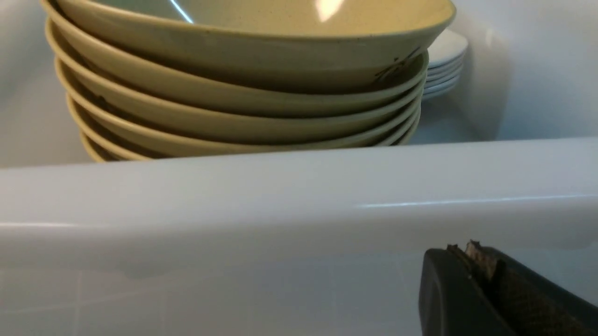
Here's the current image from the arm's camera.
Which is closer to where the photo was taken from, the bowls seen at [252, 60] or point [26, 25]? For the bowls seen at [252, 60] versus point [26, 25], closer to the camera is the bowls seen at [252, 60].
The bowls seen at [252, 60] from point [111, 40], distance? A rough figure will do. Point [111, 40] lies at a distance from the bowls seen at [252, 60] of about 6 centimeters.
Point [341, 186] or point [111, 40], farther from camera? Between point [341, 186] and point [111, 40], the more distant from the lens is point [111, 40].
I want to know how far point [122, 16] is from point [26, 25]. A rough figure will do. In the real scene, point [122, 16] and point [26, 25] are separated by 16 centimeters, point to point.
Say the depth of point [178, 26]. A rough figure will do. From the lens, point [178, 26] is about 15 centimeters away.
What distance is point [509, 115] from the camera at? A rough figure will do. Point [509, 115] appears at a camera distance of 35 centimeters.
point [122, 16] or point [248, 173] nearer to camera Of the two, point [122, 16] and point [248, 173], the one nearest the camera is point [248, 173].
